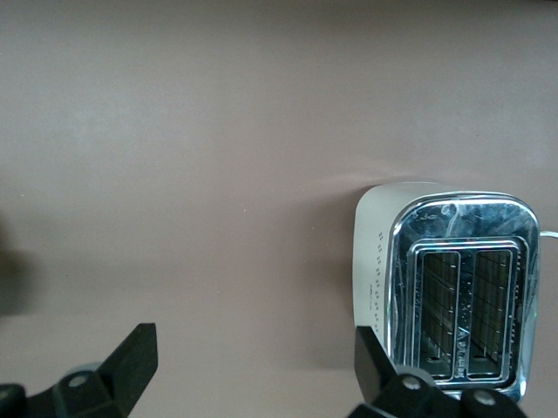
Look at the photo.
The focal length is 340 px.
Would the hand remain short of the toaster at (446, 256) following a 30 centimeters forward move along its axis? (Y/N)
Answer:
N
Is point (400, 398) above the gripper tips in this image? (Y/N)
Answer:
N
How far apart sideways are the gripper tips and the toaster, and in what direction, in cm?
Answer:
Right 18.3 centimeters
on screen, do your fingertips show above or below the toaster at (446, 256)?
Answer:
Below
